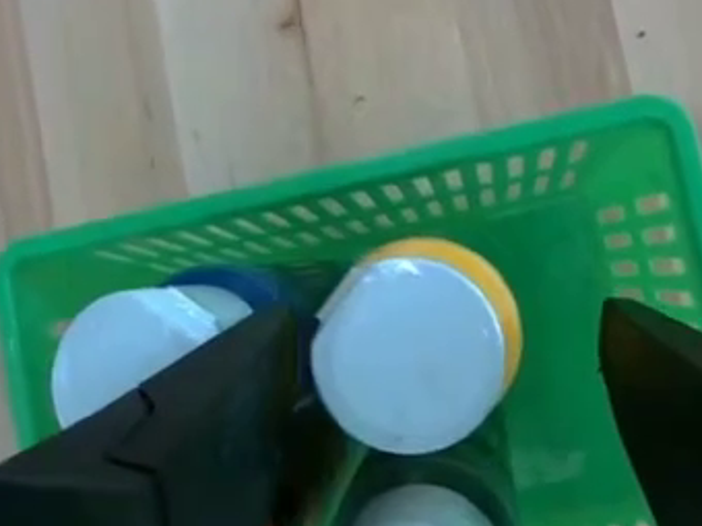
(1) Which is the far one, point x=269, y=248 or point x=98, y=374?
Solution: My answer is point x=269, y=248.
(2) Point x=166, y=5 and point x=321, y=229: which is further from the camera?
Solution: It would be point x=166, y=5.
(3) What's the range from the camera to point x=389, y=409 in cm? Roughly is fine.
Solution: The camera is 9 centimetres from point x=389, y=409.
(4) Point x=628, y=227 — depth in cm? Roughly is fine.
Solution: Somewhere near 16 centimetres.
(5) Measure how far point x=630, y=452 and point x=166, y=5 are from each other. Report lengths in cm. Roughly is fine.
Solution: Just about 18 centimetres.
(6) what is distance of point x=630, y=452 to the camera
Report lengths in cm. Roughly is fine.
Solution: Roughly 10 centimetres from the viewpoint.
